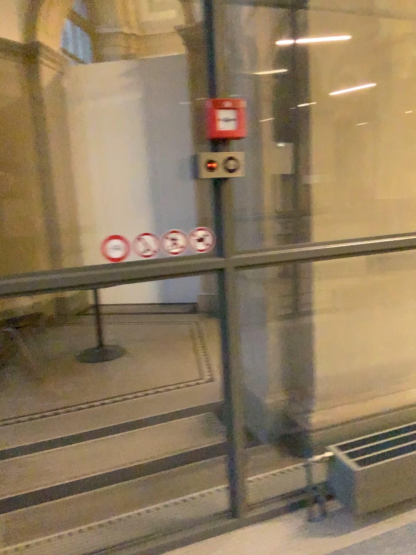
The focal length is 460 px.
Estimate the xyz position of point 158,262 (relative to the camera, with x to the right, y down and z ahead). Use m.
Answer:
(-0.18, -0.03, 1.70)

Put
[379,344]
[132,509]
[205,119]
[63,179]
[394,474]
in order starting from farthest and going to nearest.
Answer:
1. [379,344]
2. [132,509]
3. [394,474]
4. [205,119]
5. [63,179]

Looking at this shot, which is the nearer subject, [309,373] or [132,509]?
[132,509]

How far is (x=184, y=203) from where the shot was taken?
5.68 ft

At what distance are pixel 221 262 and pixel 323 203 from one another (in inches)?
35.2

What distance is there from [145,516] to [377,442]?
107 centimetres

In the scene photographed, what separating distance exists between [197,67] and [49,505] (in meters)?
2.02

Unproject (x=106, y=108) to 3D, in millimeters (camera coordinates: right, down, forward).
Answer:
(-350, -565, 1595)

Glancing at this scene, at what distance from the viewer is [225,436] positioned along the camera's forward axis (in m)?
1.92

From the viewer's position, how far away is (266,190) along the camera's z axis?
2.48m

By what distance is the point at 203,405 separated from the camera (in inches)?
74.3

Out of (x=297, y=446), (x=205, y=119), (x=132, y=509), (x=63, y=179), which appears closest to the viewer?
(x=63, y=179)

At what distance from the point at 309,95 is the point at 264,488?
1.89m

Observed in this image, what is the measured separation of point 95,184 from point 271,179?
1.15 m

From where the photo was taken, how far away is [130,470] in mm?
2266

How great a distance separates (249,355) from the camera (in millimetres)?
2285

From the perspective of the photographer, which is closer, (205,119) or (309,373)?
(205,119)

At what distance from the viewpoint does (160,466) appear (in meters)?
2.19

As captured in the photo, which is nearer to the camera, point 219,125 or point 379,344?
point 219,125

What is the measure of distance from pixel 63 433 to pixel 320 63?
7.47 feet

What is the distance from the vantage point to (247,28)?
7.85 feet

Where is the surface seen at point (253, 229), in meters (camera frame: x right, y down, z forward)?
(0.25, -0.23, 2.50)

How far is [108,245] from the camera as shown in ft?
5.36
